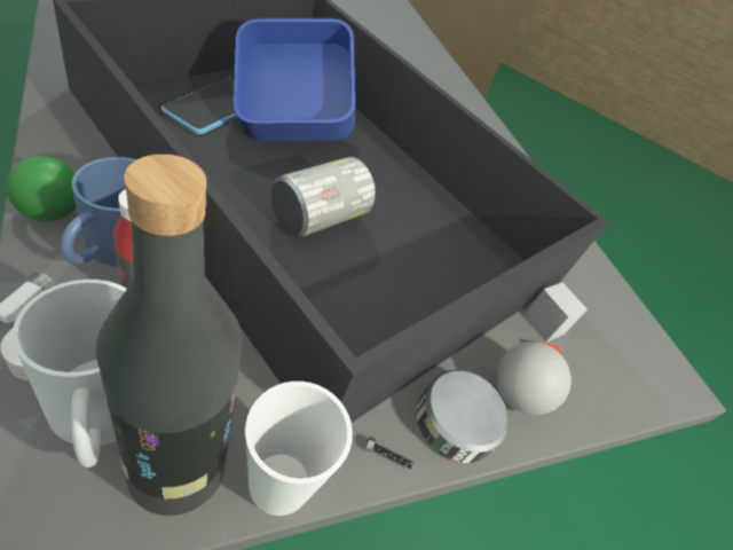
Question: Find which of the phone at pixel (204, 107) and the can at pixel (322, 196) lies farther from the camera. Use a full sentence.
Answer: Between the phone at pixel (204, 107) and the can at pixel (322, 196), the one lying at greater depth is the phone.

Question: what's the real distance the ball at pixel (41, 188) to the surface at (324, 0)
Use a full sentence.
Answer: The Euclidean distance from the ball at pixel (41, 188) to the surface at (324, 0) measures 544 millimetres.

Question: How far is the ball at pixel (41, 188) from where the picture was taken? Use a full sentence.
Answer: Seen from the camera, the ball at pixel (41, 188) lies at a depth of 500 millimetres.

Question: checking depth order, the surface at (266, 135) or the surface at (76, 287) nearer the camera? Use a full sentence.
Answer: Between the surface at (266, 135) and the surface at (76, 287), the one closer to the camera is the surface at (76, 287).

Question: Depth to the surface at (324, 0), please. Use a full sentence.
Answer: The range from the camera to the surface at (324, 0) is 823 millimetres.

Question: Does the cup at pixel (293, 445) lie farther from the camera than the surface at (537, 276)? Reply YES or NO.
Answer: NO

